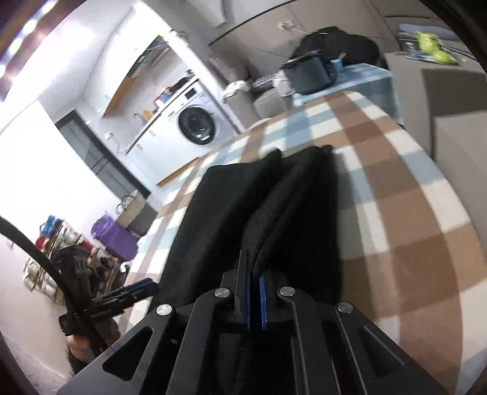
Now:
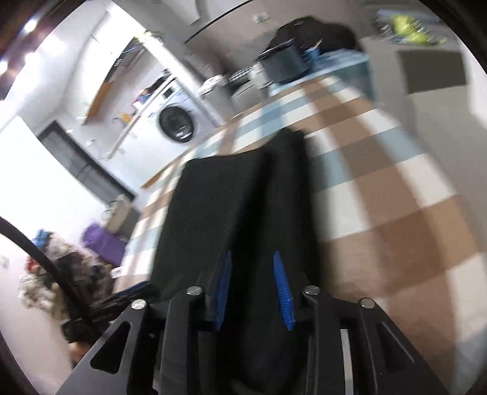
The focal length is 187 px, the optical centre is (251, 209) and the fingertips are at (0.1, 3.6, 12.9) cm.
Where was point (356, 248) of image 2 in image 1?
[375, 268]
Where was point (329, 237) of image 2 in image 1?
[351, 256]
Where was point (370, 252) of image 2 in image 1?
[388, 273]
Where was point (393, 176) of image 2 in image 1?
[415, 199]
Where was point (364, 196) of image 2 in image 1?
[386, 217]
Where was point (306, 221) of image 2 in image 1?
[329, 237]
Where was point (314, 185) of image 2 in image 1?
[338, 203]
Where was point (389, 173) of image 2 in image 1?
[411, 197]
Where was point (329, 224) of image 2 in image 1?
[351, 242]
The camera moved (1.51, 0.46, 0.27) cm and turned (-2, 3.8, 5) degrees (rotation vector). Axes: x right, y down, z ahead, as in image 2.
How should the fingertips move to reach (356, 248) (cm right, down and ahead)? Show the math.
In image 1: (375, 268)
Lens distortion: too large to triangulate
Estimated depth ≈ 14.0 cm
Right of the camera ≈ 9.0 cm
Down from the camera ≈ 3.3 cm
Offset = (right, down, depth) - fingertips = (9.0, 3.3, 14.0) - (0.1, 3.6, 12.9) = (8.9, -0.3, 1.1) cm
Is that point where the fingertips would close? no
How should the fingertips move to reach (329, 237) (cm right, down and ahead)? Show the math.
In image 1: (351, 256)
Lens distortion: too large to triangulate
Estimated depth ≈ 16.2 cm
Right of the camera ≈ 7.2 cm
Down from the camera ≈ 2.6 cm
Offset = (right, down, depth) - fingertips = (7.2, 2.6, 16.2) - (0.1, 3.6, 12.9) = (7.1, -1.0, 3.3) cm
Is that point where the fingertips would close? no
